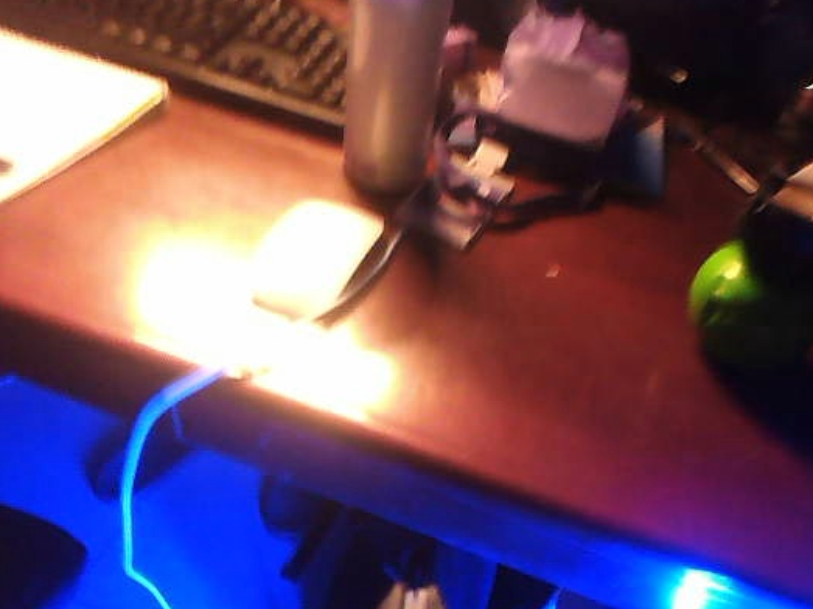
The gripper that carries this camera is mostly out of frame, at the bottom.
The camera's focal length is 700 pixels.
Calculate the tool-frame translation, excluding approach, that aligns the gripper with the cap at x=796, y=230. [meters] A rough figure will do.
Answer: Move 0.18 meters right and 0.07 meters down.
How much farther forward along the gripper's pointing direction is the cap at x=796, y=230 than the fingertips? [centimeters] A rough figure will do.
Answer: About 30 centimeters.
